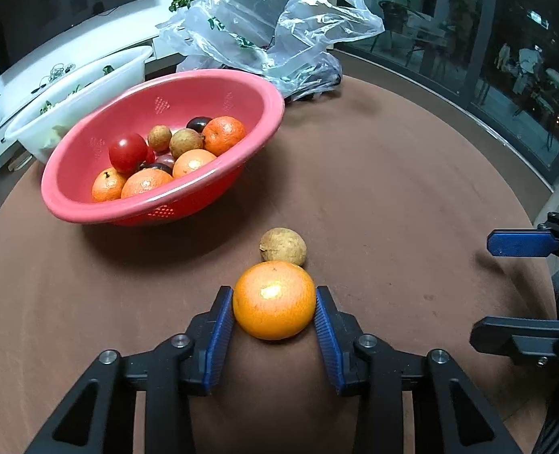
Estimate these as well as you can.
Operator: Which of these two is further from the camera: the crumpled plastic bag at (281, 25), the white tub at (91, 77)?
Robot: white tub
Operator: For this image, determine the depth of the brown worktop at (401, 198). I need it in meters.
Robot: 0.181
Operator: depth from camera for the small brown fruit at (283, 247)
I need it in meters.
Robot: 0.129
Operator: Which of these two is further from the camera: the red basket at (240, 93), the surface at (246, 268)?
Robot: red basket at (240, 93)
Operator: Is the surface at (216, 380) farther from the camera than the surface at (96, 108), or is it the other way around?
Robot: surface at (96, 108)
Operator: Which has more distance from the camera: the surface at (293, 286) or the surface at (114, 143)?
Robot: surface at (114, 143)
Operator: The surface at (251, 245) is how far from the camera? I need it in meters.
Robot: 0.155
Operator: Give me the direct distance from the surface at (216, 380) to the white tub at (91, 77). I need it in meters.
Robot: 0.454
